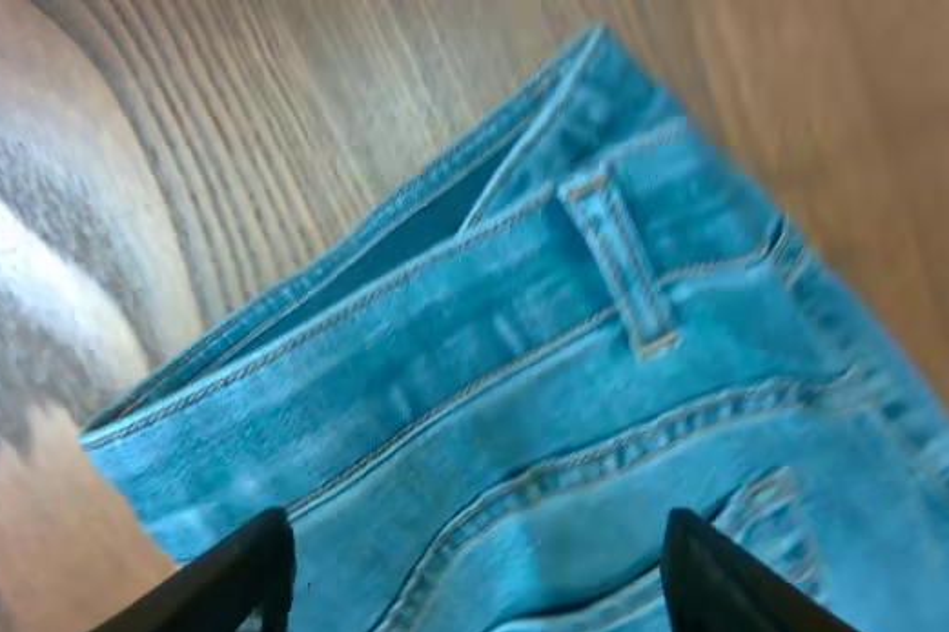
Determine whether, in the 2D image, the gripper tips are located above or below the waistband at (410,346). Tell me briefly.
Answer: The gripper tips appear below the waistband at (410,346) in the 2D image.
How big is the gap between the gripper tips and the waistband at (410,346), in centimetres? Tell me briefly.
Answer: Around 10.0cm, I'd say.
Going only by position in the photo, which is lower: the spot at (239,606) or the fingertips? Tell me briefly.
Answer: The spot at (239,606) is lower in the photo.
